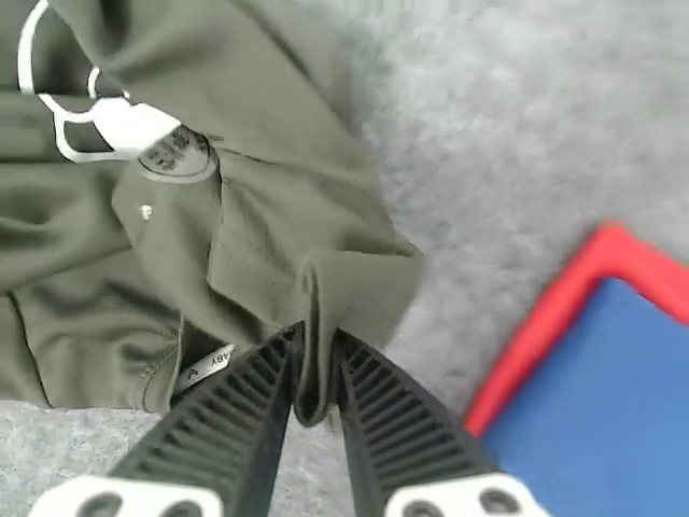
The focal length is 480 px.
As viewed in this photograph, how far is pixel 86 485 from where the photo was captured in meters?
0.072

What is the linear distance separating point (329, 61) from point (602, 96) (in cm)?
11.9

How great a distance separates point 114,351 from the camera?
8.12 inches

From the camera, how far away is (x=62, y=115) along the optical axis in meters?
0.181

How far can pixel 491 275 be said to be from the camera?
0.747 ft

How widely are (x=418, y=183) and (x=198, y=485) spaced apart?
0.161 meters

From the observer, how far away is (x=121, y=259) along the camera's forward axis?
0.201 meters

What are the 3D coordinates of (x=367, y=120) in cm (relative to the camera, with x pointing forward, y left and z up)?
(20.4, -0.5, 5.8)

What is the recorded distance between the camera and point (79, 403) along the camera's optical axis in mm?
211

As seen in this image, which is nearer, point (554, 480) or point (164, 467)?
point (164, 467)

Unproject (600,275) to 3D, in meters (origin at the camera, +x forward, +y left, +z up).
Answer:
(0.216, -0.108, -0.007)

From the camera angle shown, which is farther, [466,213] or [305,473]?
[305,473]

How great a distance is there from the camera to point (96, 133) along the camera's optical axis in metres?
0.183

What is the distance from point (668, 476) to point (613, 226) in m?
0.118

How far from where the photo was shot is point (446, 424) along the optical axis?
0.093 metres

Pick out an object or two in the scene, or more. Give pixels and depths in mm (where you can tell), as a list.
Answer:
- olive shirt [216,217]
- blue shirt [604,377]: 209 mm

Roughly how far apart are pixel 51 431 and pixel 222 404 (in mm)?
189

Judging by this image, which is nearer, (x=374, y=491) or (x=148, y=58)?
(x=374, y=491)
